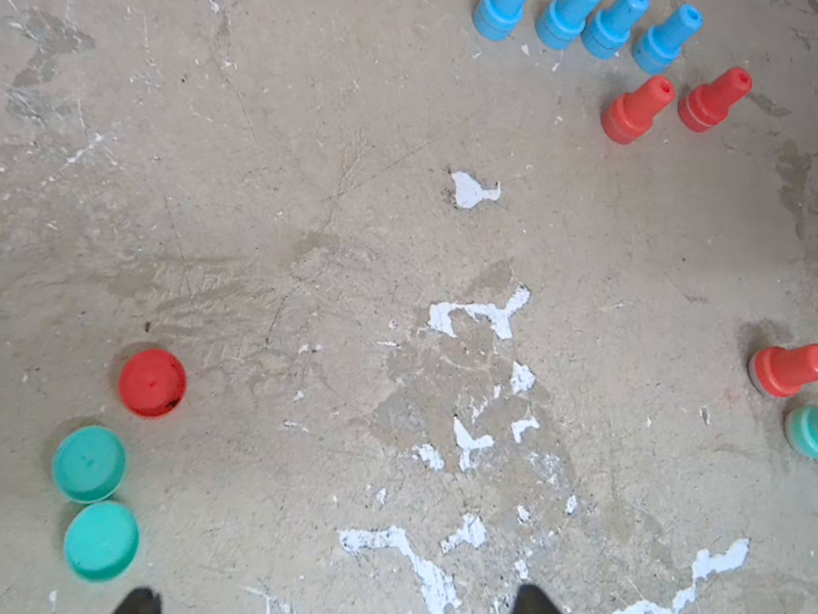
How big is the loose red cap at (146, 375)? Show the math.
True size ≈ 2.6 cm
Opposite edges: (134, 354), (169, 412)
Size in the image = √((169 − 134)² + (412 − 354)²) = 68 px
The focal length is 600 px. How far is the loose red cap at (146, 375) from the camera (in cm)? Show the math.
Distance from the camera = focal length × true size / size in the image = 600 × 2.6 / 68 = 22.9 cm
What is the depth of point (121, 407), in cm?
24.3
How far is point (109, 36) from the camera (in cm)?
29.6
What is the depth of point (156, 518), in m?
0.23
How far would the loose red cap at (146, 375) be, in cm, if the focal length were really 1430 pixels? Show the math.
Distance from the camera = focal length × true size / size in the image = 1430 × 2.6 / 68 = 54.7 cm
